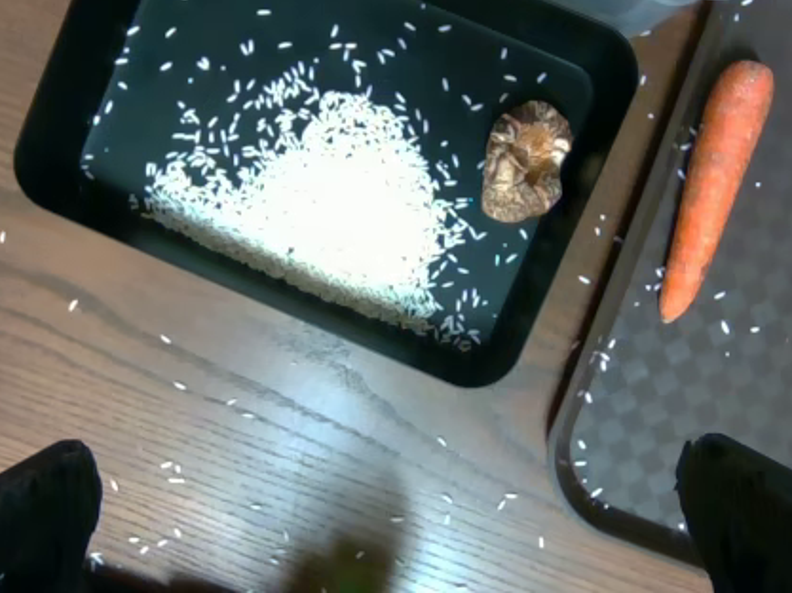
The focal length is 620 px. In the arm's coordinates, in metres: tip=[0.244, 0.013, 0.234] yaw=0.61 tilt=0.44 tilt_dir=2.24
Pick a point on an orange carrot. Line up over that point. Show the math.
Orange carrot: at (741, 95)
Spot straight below the gripper: (400, 305)
Offset right in the image: about 0.166 m
Offset up in the image: about 0.108 m
Image right, in the arm's axes = (cos(yaw), sin(yaw)) = (cos(0.61), sin(0.61)) = (0.820, 0.573)
Image up, in the arm's axes = (-sin(yaw), cos(yaw)) = (-0.573, 0.820)
Move = offset right * image right + offset up * image up = 0.166 * (0.820, 0.573) + 0.108 * (-0.573, 0.820) = (0.074, 0.184) m
Target = tip + move = (0.244, 0.013) + (0.074, 0.184) = (0.318, 0.197) m
Distance to move = sqrt(0.074^2 + 0.184^2) = 0.198 m
Lined up to begin with (within 0.02 m)? 0.198 >= 0.02, so no
